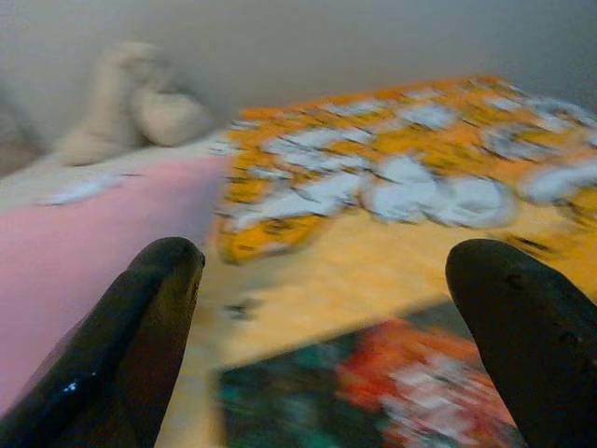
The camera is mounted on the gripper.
Prompt: From this vantage point, how far off is the spot at pixel x=557, y=252? [cm] Leave out the unit.
Response: 33.3

Prompt: In this picture, how far from the camera is the spot at pixel x=433, y=347? [cm] Leave out the unit.
Response: 26.3

Prompt: Which is closer to the camera if you compare the spot at pixel x=314, y=313 and the spot at pixel x=348, y=175?
Response: spot at pixel x=314, y=313

